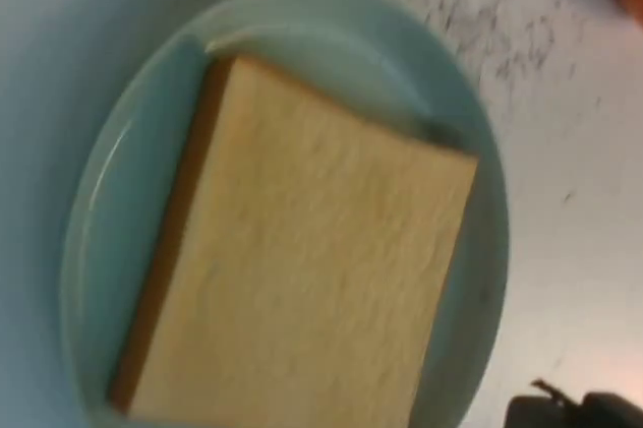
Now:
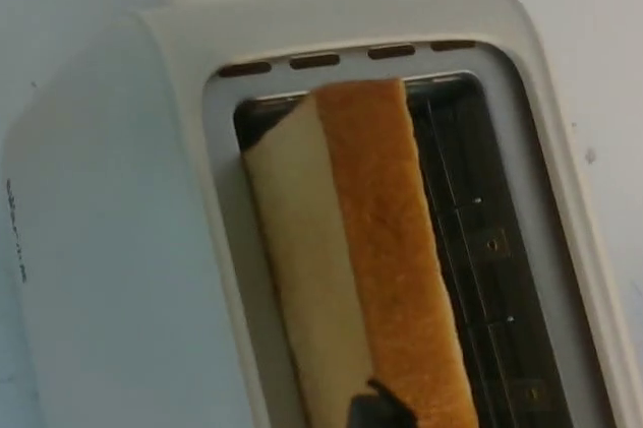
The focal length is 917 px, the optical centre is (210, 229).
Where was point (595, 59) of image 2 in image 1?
out of view
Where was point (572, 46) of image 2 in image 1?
out of view
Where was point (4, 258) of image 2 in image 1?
out of view
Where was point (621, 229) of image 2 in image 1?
out of view
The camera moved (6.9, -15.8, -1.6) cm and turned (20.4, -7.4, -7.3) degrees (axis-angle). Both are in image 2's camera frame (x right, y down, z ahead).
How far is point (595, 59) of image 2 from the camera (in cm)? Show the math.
In image 1: out of view, so can't triangulate
Estimated depth ≈ 51.6 cm
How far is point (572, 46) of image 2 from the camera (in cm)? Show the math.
In image 1: out of view, so can't triangulate
Estimated depth ≈ 50.8 cm
